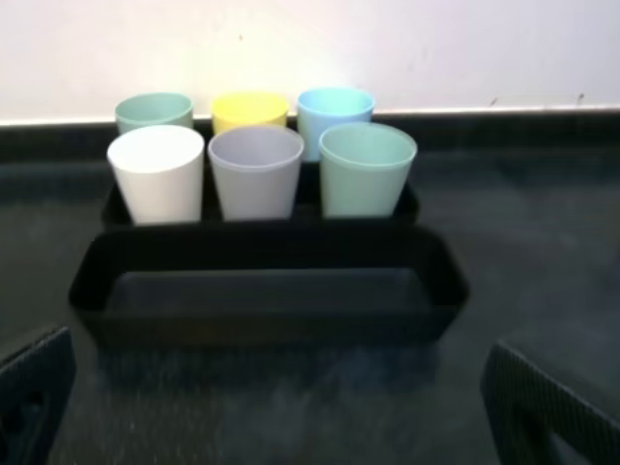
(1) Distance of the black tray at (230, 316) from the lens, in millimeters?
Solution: 269
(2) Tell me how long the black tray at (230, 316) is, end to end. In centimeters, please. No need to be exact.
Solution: 26
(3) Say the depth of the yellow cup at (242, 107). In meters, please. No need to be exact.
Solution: 0.42
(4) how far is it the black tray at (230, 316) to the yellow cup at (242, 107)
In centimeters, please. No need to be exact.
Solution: 23
